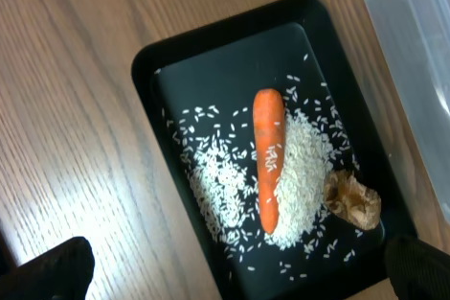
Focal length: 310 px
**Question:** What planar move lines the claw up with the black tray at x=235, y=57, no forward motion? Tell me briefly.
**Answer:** 0.6 centimetres to the left and 1.0 centimetres up, roughly.

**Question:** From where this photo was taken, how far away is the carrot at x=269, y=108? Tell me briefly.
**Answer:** Its depth is about 28.7 centimetres.

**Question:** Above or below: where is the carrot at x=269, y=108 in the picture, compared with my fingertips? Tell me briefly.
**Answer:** In the picture, the carrot at x=269, y=108 is above the fingertips.

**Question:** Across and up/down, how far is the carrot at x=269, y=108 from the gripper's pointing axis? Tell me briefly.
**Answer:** Go 2.7 centimetres to the right and 2.7 centimetres down.

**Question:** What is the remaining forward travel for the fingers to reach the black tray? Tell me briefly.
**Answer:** 24.4 centimetres.

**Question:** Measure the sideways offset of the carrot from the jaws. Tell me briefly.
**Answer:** 2.7 centimetres to the right, roughly.

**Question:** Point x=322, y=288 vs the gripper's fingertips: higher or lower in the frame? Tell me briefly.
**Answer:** Point x=322, y=288 is lower in the frame.

